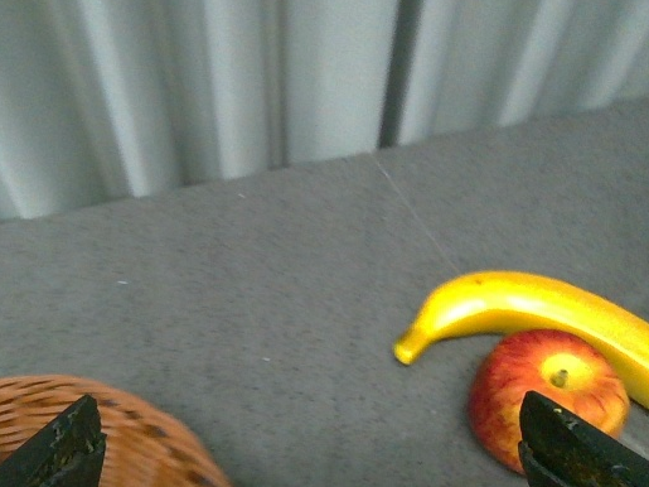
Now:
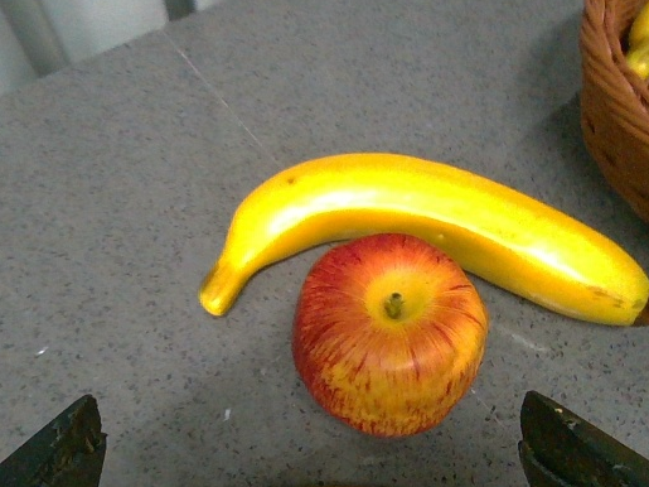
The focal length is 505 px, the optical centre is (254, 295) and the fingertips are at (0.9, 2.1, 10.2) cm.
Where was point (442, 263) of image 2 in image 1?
[599, 358]
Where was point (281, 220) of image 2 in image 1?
[467, 307]
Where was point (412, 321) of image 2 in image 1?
[575, 390]
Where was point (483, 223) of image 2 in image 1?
[624, 343]
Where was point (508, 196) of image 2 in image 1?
[645, 327]
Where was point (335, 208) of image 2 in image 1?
[509, 308]
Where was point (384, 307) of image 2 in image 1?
[554, 377]
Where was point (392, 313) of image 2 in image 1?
[558, 383]
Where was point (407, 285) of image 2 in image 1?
[573, 367]
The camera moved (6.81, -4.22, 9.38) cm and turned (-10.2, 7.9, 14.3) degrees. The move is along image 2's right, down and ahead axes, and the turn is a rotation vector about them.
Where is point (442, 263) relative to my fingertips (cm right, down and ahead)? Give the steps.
In image 1: (599, 358)
Lens distortion: small
Without the rotation = (599, 358) rotated by (10.2, -7.9, -14.3) degrees = (501, 194)
Shift in y = 194 - 263 = -69 px
Pixels from centre = 194 - 295 = -101 px
Depth = (focal length · move down - pixels from centre · move ahead) / shift = (505 · (-4.22) - (-101) · 9.38) / (-69) = (-2131.1 - (-947.38)) / (-69) = -1183.72 / (-69) = 17.2 cm
Right of the camera = (x - centre x) · depth / focal length = (442 - 254) · 17.2 / 505 = 6.4 cm
Down from the camera = (y - centre y) · depth / focal length = (263 - 295) · 17.2 / 505 = -1.1 cm
From the fingertips = (right, down, depth) - fingertips = (6.4, -1.1, 17.2) - (0.9, 2.1, 10.2) = (5.5, -3.2, 7.0) cm
Between the fingers? no
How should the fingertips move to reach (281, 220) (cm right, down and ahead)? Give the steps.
In image 1: (467, 307)
Lens distortion: small
Without the rotation = (467, 307) rotated by (10.2, -7.9, -14.3) degrees = (378, 175)
Shift in x = 378 - 281 = 97 px
Pixels from centre = 378 - 254 = 124 px
Depth = (focal length · move right - pixels from centre · move ahead) / shift = (505 · 6.81 - 124 · 9.38) / 97 = (3439.05 - 1163.12) / 97 = 2275.93 / 97 = 23.5 cm
Right of the camera = (x - centre x) · depth / focal length = (281 - 254) · 23.5 / 505 = 1.3 cm
Down from the camera = (y - centre y) · depth / focal length = (220 - 295) · 23.5 / 505 = -3.5 cm
From the fingertips = (right, down, depth) - fingertips = (1.3, -3.5, 23.5) - (0.9, 2.1, 10.2) = (0.4, -5.6, 13.3) cm
Between the fingers? no
